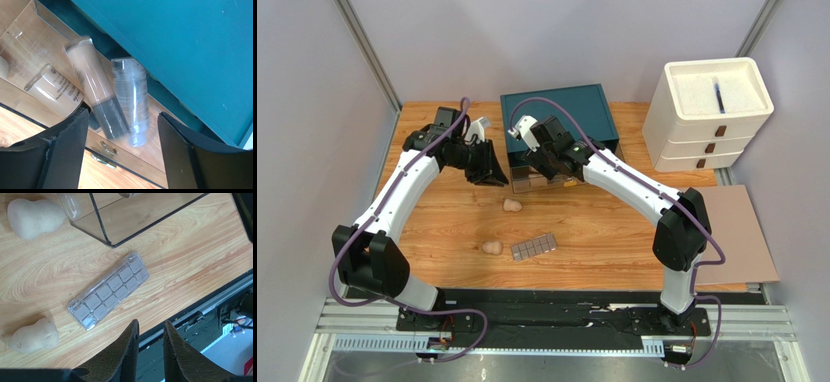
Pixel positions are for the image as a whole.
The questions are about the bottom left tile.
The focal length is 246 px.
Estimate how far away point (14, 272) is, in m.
0.277
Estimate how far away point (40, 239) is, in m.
0.281
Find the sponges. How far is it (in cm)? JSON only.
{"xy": [33, 216], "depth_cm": 23.5}
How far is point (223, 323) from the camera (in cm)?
61.5
